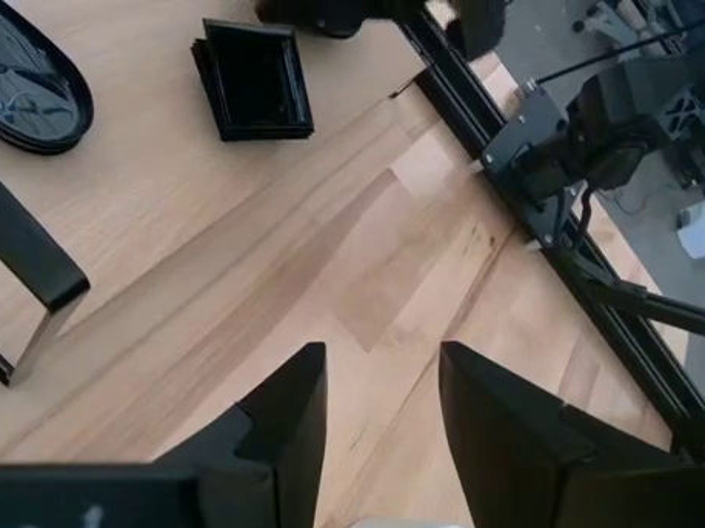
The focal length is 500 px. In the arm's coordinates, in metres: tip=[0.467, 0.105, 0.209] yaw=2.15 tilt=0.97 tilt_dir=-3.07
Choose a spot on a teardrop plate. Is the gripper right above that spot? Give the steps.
Teardrop plate: pixel (11, 77)
Spot straight below the gripper: (135, 461)
Error right in the image ≈ -0.101 m
Error up in the image ≈ 0.154 m
Image right, in the arm's axes = (cos(yaw), sin(yaw)) = (cos(2.15), sin(2.15)) = (-0.547, 0.837)
Image up, in the arm's axes = (-sin(yaw), cos(yaw)) = (-0.837, -0.547)
Move = error right × image right + error up × image up = -0.101 × (-0.547, 0.837) + 0.154 × (-0.837, -0.547) = (-0.074, -0.169) m
New position = tip + move = (0.467, 0.105) + (-0.074, -0.169) = (0.393, -0.064) m
Length of the move = √((-0.074)² + (-0.169)²) = 0.184 m
Lined up (within 0.02 m)? 0.184 ≥ 0.02, so no
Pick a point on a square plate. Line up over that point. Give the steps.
Square plate: pixel (254, 80)
Spot straight below the gripper: (135, 461)
Error right in the image ≈ 0.011 m
Error up in the image ≈ 0.210 m
Image right, in the arm's axes = (cos(yaw), sin(yaw)) = (cos(2.15), sin(2.15)) = (-0.547, 0.837)
Image up, in the arm's axes = (-sin(yaw), cos(yaw)) = (-0.837, -0.547)
Move = error right × image right + error up × image up = 0.011 × (-0.547, 0.837) + 0.210 × (-0.837, -0.547) = (-0.182, -0.106) m
New position = tip + move = (0.467, 0.105) + (-0.182, -0.106) = (0.285, -0.001) m
Length of the move = √((-0.182)² + (-0.106)²) = 0.211 m
Lined up to begin with (within 0.02 m)? 0.211 ≥ 0.02, so no
